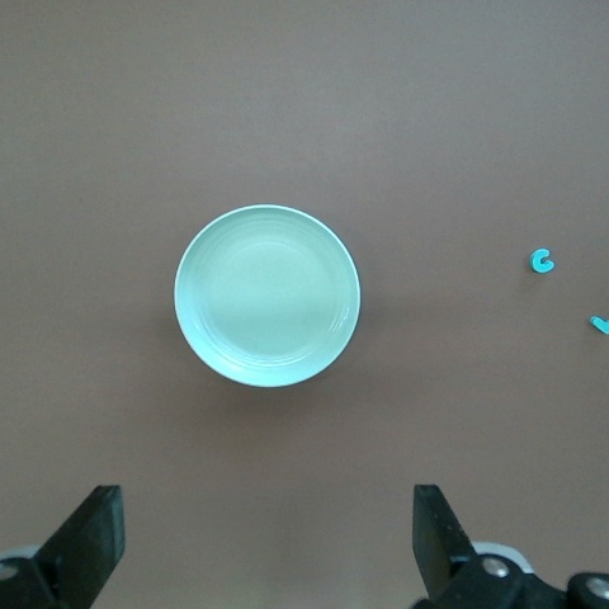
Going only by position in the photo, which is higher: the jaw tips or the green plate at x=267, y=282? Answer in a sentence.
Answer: In the photo, the green plate at x=267, y=282 appears higher than the jaw tips.
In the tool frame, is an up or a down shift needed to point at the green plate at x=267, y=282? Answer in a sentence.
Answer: In gripper coordinates, the vertical direction toward the green plate at x=267, y=282 is up.
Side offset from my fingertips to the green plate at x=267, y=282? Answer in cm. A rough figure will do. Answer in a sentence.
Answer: The lateral shift required before the jaws line up with the green plate at x=267, y=282 is 3 centimetres left.
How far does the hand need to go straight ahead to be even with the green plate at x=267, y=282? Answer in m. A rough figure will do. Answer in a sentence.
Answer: The approach-axis offset between the TCP and the green plate at x=267, y=282 is 0.38 metres.
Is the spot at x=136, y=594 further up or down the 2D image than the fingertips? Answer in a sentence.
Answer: In the 2D image, the spot at x=136, y=594 appears further down.
